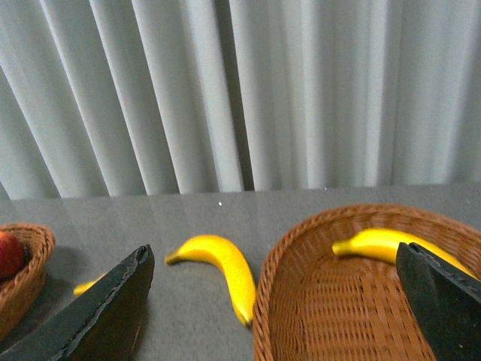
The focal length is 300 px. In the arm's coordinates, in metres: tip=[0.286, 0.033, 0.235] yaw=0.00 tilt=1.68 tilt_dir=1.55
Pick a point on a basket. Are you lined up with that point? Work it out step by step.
Basket: pixel (325, 306)
Spot straight below the gripper: below the image
Error right in the image ~ 0.053 m
Error up in the image ~ 0.166 m
Image right, in the arm's axes = (cos(yaw), sin(yaw)) = (cos(0.00), sin(0.00)) = (1.000, 0.000)
Image up, in the arm's axes = (-sin(yaw), cos(yaw)) = (0.000, 1.000)
Move = error right * image right + error up * image up = 0.053 * (1.000, 0.000) + 0.166 * (0.000, 1.000) = (0.053, 0.166) m
New position = tip + move = (0.286, 0.033) + (0.053, 0.166) = (0.339, 0.199) m
Length of the move = sqrt(0.053**2 + 0.166**2) = 0.174 m
Lined up (within 0.02 m)? 0.174 >= 0.02, so no
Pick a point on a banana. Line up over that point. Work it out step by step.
Banana: pixel (214, 250)
Spot straight below the gripper: below the image
Error right in the image ~ -0.074 m
Error up in the image ~ 0.260 m
Image right, in the arm's axes = (cos(yaw), sin(yaw)) = (cos(0.00), sin(0.00)) = (1.000, 0.000)
Image up, in the arm's axes = (-sin(yaw), cos(yaw)) = (0.000, 1.000)
Move = error right * image right + error up * image up = -0.074 * (1.000, 0.000) + 0.260 * (0.000, 1.000) = (-0.074, 0.260) m
New position = tip + move = (0.286, 0.033) + (-0.074, 0.260) = (0.212, 0.293) m
Length of the move = sqrt((-0.074)**2 + 0.260**2) = 0.270 m
Lined up before moving (within 0.02 m)? 0.270 >= 0.02, so no
